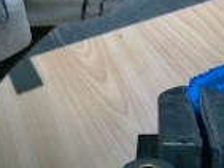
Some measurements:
Input: the spot at pixel (148, 27) or the spot at pixel (26, 119) nearer to camera
Output: the spot at pixel (26, 119)
Input: I'd like the distance from the camera to the spot at pixel (96, 151).
Output: 0.232m
Input: Need depth of the spot at pixel (194, 69) from the camera.
Output: 0.279m
Input: Looking at this photo, would you say the spot at pixel (96, 43) is nearer to the camera than the spot at pixel (134, 7)?
Output: yep
Input: Need depth of the spot at pixel (57, 83) from the camera.
Output: 0.285m
Input: Distance of the spot at pixel (96, 151) relative to the spot at pixel (57, 83)?
Output: 0.076m
